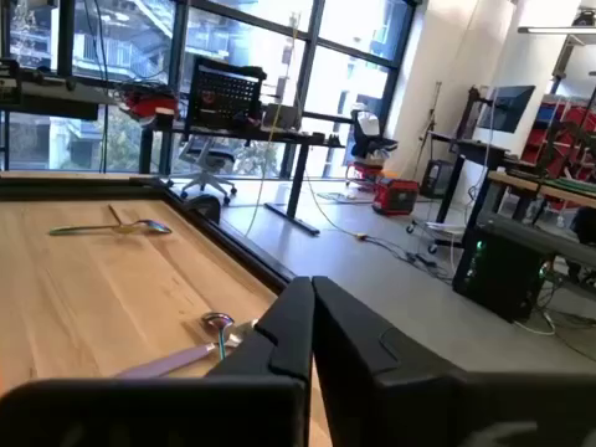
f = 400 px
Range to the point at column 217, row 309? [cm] About 45.4 centimeters from the camera.
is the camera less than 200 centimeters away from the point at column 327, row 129 No.
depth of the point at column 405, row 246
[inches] Around 140.9 inches.
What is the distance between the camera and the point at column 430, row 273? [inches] Looks like 122.9 inches.
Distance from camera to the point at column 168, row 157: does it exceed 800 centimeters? No.
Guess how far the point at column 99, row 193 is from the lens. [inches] 28.1 inches or so.
